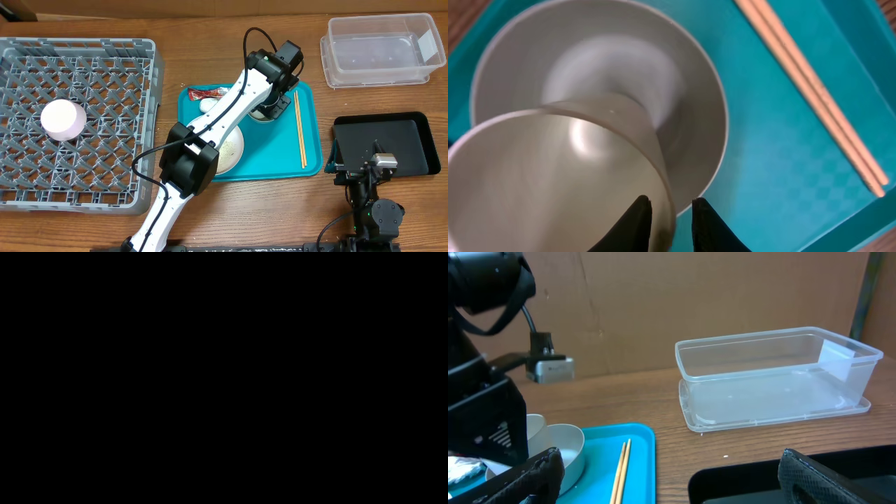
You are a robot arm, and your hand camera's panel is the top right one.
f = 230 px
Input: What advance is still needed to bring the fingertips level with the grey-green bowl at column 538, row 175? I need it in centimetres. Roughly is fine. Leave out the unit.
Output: 3
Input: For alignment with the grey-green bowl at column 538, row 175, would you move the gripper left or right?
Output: left
